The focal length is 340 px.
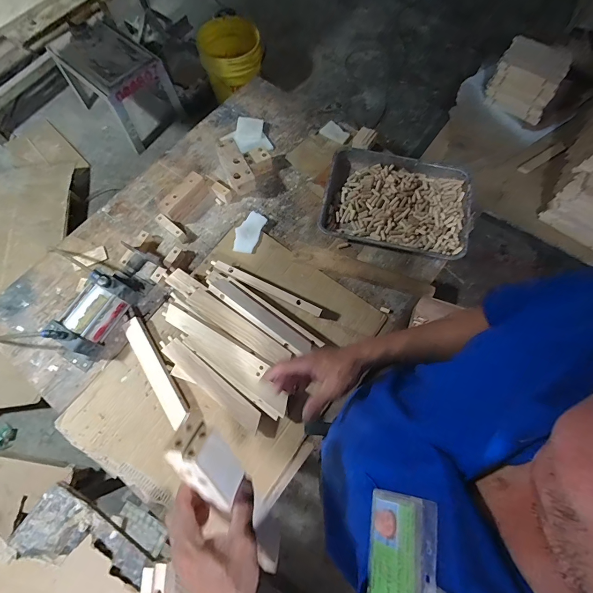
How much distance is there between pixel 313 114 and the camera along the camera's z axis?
1.14 metres

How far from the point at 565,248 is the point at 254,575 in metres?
1.81

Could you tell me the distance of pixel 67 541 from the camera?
0.63 meters

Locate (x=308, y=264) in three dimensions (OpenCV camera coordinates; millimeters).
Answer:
(33, -84, 882)

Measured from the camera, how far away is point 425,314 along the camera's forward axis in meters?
1.53

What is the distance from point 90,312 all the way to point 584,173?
178.5 centimetres

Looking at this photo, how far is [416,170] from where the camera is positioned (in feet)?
3.09

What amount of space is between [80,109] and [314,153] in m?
2.11

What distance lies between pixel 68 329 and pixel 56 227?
1233 millimetres

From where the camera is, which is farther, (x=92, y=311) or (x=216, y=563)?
(x=92, y=311)

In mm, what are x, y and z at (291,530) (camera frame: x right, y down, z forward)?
(-19, 917, 1318)

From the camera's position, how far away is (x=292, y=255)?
88.8cm

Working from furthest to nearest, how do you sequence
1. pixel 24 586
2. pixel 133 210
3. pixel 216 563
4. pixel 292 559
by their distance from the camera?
pixel 292 559
pixel 133 210
pixel 24 586
pixel 216 563

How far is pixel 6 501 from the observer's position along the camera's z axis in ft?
4.13

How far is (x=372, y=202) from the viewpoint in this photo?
36.83 inches

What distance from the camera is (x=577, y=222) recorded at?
1.45 metres

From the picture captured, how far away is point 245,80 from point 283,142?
3.308ft

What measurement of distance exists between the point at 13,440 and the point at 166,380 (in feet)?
3.93

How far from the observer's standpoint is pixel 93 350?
800mm

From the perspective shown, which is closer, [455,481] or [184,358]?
[455,481]

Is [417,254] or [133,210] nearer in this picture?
[417,254]

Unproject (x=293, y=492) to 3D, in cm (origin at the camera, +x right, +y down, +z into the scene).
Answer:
(-1.2, 79.8, 136.8)

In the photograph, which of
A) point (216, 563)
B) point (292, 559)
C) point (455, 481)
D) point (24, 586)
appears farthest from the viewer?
point (292, 559)
